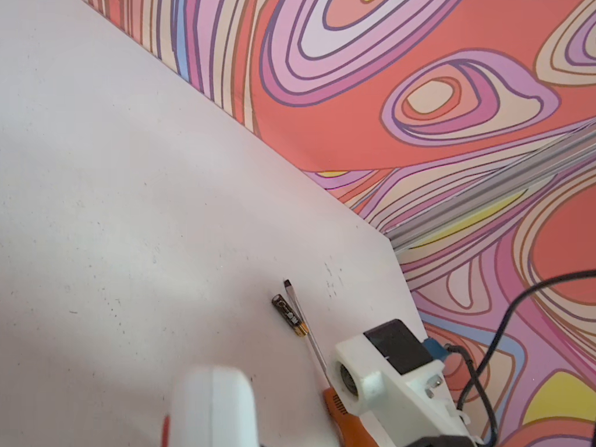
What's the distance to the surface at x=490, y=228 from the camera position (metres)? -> The depth is 0.79 m.
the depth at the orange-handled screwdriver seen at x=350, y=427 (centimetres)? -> 34 cm.
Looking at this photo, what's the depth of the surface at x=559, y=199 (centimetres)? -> The surface at x=559, y=199 sits about 75 cm away.
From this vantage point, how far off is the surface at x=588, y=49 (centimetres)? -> Maybe 62 cm.
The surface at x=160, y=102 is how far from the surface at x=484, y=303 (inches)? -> Straight line: 25 in.
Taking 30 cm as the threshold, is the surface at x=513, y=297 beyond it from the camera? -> yes
